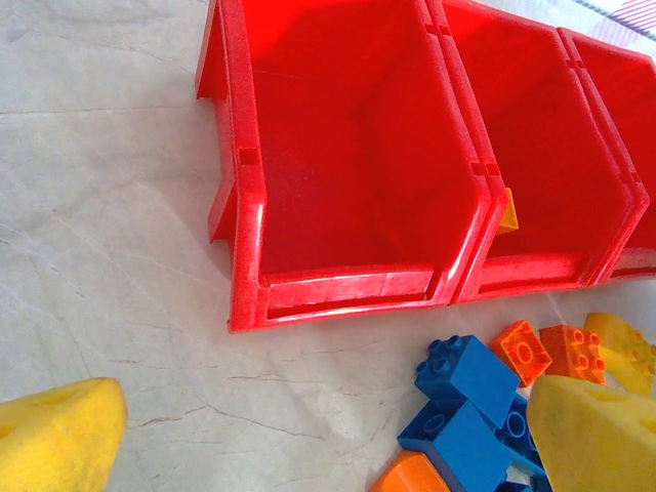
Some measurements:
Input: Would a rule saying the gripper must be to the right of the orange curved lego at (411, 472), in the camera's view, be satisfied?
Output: no
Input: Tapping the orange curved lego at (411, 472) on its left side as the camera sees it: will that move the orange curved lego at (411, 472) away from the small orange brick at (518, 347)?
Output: no
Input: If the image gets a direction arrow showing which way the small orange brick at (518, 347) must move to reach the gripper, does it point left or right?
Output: left
